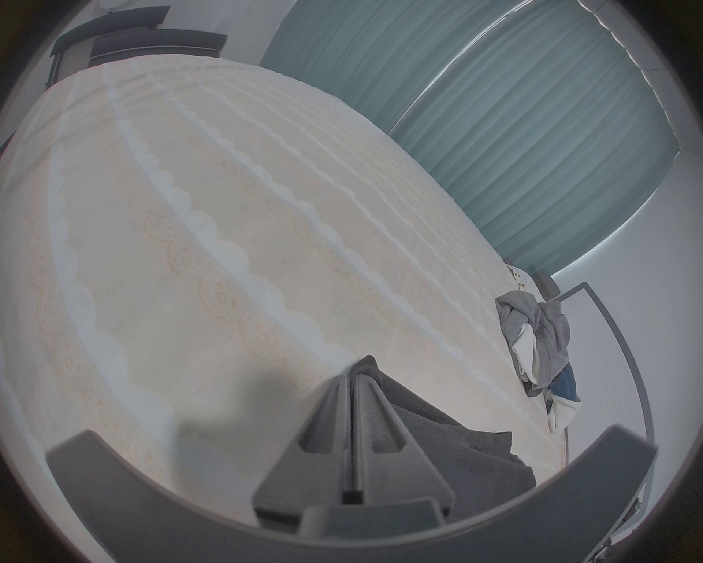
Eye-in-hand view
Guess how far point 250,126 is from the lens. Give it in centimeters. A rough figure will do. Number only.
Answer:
17
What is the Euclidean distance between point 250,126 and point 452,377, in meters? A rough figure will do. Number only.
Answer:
0.35
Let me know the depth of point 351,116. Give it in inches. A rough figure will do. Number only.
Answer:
25
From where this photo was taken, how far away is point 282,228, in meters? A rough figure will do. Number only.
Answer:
0.12
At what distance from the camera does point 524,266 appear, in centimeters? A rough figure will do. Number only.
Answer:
125
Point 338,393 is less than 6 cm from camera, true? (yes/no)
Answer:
No.
